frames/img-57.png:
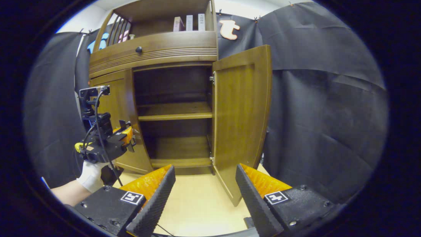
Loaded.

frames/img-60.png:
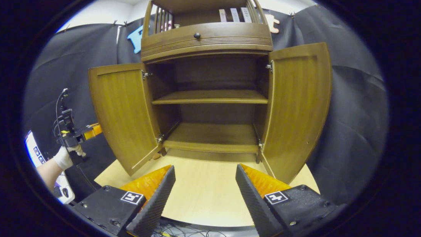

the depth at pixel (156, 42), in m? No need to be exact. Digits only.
0.39
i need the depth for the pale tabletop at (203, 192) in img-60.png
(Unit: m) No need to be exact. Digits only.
0.44
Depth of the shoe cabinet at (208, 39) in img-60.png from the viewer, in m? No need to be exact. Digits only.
0.37
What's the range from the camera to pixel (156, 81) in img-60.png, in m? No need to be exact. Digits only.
0.58
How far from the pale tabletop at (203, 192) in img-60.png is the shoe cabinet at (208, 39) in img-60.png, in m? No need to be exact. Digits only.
0.71
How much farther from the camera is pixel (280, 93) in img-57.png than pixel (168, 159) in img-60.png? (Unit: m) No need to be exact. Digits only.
0.22
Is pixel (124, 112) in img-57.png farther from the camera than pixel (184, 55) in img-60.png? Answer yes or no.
No.
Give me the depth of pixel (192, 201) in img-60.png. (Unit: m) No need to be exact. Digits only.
0.39
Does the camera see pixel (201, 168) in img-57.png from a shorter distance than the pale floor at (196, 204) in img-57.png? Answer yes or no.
No.
